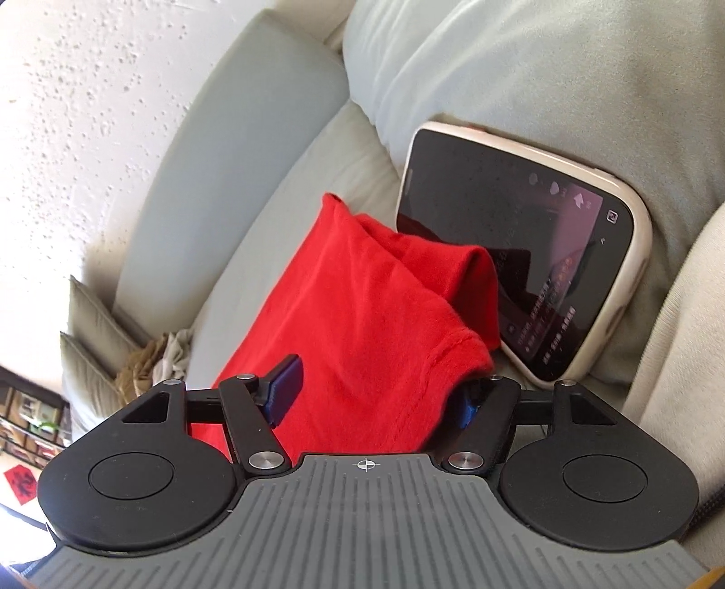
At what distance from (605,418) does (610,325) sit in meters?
0.04

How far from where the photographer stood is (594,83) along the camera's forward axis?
3.34 inches

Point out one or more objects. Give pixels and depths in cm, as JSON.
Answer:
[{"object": "phone", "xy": [520, 253], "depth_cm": 12.9}]

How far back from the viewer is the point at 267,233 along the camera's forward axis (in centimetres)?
49.4

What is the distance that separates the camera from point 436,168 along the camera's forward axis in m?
0.18

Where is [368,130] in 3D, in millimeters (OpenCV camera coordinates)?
(-3, -197, 387)

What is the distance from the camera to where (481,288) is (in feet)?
0.46

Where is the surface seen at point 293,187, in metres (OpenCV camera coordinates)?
(-0.117, -0.156, 0.490)

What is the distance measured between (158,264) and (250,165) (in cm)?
36.4

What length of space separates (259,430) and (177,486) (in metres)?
0.02

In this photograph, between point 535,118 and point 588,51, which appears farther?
point 535,118

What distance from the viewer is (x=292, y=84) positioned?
479 millimetres

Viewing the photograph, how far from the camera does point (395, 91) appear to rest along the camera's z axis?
24.4 cm

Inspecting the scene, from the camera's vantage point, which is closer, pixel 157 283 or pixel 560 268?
pixel 560 268

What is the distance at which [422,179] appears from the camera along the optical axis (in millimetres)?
199

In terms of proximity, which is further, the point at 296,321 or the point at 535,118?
the point at 296,321

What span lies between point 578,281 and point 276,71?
56.5 centimetres

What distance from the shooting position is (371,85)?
0.32 meters
